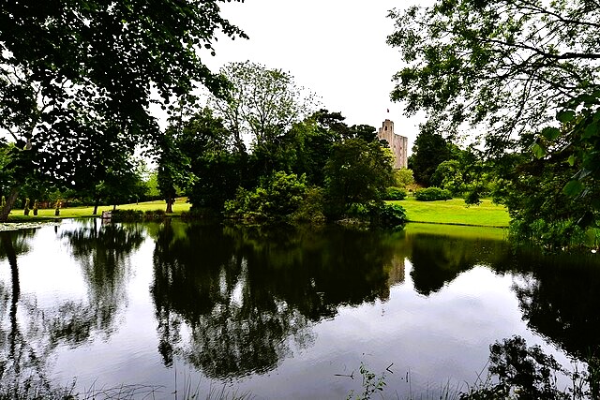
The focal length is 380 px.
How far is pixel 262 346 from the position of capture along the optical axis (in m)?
7.43

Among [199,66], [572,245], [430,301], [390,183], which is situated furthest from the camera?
[390,183]

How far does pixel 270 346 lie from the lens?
7461 millimetres

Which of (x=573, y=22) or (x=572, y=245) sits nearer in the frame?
(x=573, y=22)

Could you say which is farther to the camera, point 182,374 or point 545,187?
point 545,187

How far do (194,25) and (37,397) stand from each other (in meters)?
6.18

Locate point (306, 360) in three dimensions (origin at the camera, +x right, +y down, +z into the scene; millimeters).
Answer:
(111, 2917, 6859)

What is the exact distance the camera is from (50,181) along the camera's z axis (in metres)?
5.31

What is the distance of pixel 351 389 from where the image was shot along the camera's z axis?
5824 millimetres

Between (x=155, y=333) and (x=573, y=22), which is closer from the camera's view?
(x=573, y=22)

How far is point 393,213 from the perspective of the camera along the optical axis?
3834cm

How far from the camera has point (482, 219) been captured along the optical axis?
3884cm

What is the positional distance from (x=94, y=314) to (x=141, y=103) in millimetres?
5834

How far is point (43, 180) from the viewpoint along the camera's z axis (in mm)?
5227

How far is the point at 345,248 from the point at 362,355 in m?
13.7

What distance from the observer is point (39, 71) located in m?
5.43

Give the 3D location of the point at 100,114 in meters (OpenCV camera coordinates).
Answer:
(-3.46, -1.48, 6.54)

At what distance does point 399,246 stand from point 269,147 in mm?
23282

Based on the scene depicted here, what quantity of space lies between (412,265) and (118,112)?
13.5 meters

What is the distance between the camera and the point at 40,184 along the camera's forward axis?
5.44m

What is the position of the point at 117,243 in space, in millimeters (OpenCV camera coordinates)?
(-10443, 2470, 21594)

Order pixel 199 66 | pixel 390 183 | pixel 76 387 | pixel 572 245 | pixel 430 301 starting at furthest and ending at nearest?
pixel 390 183 > pixel 572 245 > pixel 430 301 > pixel 199 66 > pixel 76 387

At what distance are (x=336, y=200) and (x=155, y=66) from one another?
111 feet
